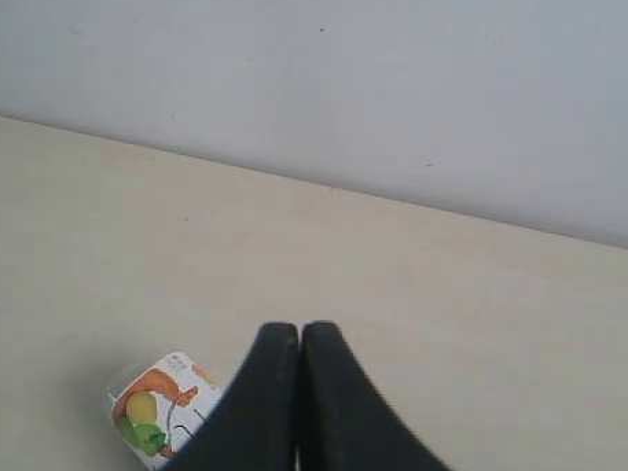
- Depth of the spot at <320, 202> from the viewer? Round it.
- Estimated at 25 inches.
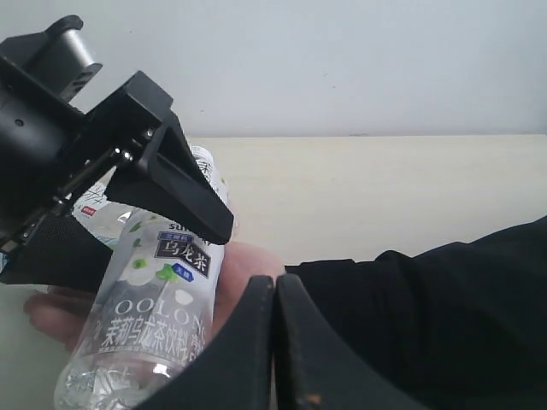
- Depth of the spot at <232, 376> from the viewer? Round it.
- Estimated at 3 inches.
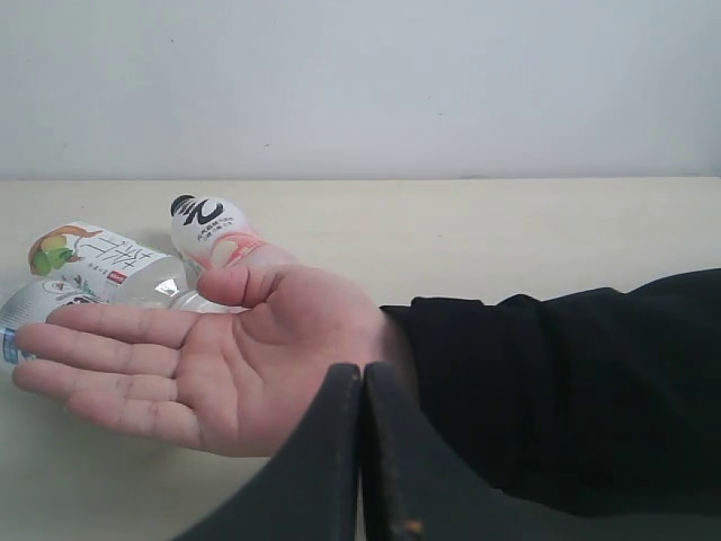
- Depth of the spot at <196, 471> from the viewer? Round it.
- Estimated at 13 inches.
